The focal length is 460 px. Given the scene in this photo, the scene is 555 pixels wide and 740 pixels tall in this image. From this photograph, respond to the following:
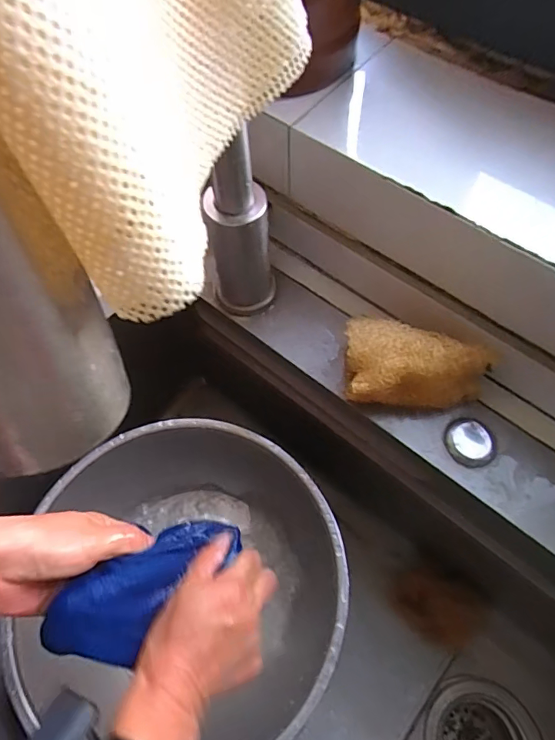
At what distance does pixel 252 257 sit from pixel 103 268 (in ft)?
0.87

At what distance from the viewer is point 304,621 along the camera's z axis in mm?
486

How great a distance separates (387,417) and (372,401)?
24 mm

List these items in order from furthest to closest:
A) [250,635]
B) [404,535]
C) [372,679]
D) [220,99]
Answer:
1. [404,535]
2. [372,679]
3. [250,635]
4. [220,99]

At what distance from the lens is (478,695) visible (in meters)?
0.47

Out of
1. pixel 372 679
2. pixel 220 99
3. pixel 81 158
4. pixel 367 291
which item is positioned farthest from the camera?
pixel 372 679

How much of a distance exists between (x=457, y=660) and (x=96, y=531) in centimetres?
39.6

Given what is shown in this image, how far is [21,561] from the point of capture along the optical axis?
29.1 centimetres

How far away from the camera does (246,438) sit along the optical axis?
0.47 meters

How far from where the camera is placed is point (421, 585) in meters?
0.48

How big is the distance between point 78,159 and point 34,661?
1.534 ft

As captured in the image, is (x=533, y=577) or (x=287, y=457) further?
(x=287, y=457)

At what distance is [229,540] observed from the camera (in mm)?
373

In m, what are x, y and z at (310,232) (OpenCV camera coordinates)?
(0.030, -0.123, 0.416)

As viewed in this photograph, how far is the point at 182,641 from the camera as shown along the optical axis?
0.32m

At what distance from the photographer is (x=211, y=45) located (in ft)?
0.43

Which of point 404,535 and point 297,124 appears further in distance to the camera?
point 404,535

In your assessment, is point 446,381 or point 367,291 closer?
point 446,381

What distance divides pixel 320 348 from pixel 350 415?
62mm

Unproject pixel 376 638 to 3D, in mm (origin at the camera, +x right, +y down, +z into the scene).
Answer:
(102, 277, 479)

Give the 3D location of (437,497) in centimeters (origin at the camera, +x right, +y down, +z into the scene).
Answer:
(13.1, 10.5, 38.1)

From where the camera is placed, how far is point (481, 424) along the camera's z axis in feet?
1.21

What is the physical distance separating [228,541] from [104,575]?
9.4cm
